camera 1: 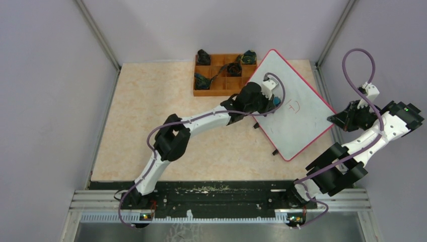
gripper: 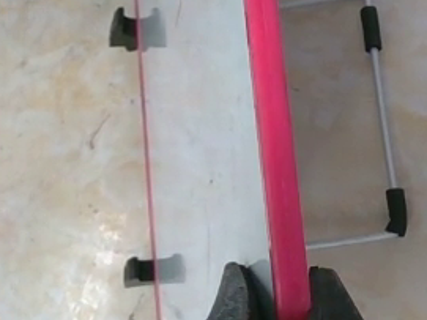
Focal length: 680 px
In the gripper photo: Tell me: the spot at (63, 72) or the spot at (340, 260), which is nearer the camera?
The spot at (340, 260)
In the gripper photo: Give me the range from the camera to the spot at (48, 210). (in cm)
47.5cm
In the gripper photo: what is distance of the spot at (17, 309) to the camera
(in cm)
46.9cm
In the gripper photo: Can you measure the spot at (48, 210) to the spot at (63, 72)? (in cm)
9.6cm
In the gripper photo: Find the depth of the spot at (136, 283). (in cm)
43.0cm
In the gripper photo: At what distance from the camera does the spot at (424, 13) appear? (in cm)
39.3cm
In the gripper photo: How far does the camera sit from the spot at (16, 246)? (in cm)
48.0cm
